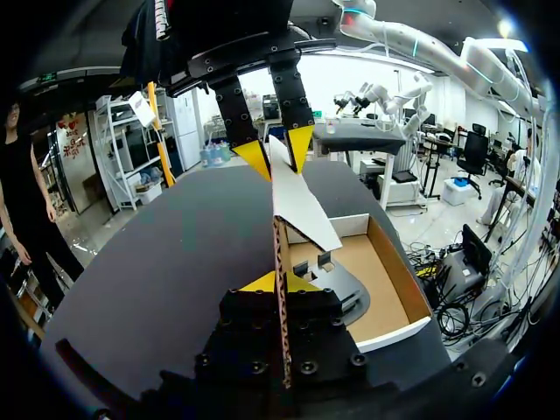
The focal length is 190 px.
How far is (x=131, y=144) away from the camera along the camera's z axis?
2174mm

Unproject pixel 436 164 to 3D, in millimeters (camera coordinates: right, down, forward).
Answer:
(1763, -464, 1521)

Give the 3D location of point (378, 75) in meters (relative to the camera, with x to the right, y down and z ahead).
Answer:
(2.573, -3.450, 3.500)

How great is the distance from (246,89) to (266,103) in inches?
34.24

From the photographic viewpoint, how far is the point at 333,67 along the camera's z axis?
3.534m

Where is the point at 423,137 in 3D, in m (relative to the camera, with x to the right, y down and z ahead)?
(1.525, -0.731, 1.461)

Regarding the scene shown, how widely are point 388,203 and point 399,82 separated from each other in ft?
4.307

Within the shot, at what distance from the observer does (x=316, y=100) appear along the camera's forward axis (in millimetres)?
4049

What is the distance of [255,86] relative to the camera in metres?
4.021

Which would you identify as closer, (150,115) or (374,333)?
(374,333)

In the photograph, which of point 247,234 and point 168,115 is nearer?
point 247,234

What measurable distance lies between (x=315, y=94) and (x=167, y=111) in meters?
3.499

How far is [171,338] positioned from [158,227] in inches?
11.89

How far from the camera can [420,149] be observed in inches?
142.58

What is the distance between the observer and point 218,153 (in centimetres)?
362.2

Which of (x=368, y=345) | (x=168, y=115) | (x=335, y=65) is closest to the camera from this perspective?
(x=368, y=345)

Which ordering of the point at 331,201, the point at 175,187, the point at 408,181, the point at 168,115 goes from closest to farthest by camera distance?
the point at 331,201 → the point at 175,187 → the point at 408,181 → the point at 168,115

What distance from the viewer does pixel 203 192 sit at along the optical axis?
53.0 centimetres

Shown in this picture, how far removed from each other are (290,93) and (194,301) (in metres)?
0.260

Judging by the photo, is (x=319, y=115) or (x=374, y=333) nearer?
(x=374, y=333)

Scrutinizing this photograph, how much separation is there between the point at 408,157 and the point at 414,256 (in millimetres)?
1040

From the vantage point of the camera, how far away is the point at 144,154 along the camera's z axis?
8.258ft

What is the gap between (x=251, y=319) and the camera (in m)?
0.069
